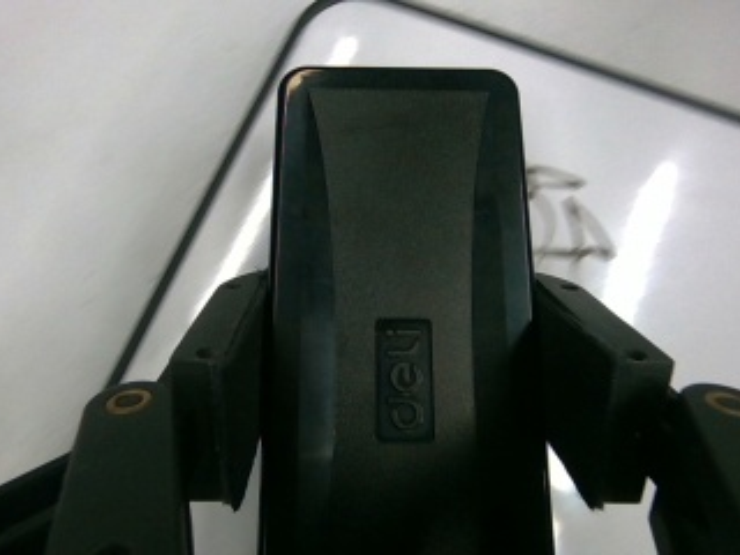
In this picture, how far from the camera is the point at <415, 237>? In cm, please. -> 8.3cm
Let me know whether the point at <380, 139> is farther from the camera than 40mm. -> yes
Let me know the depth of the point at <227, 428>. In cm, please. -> 6.4cm
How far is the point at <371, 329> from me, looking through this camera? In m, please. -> 0.079m
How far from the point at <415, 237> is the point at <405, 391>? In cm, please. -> 2.5cm
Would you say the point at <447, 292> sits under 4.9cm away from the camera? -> no
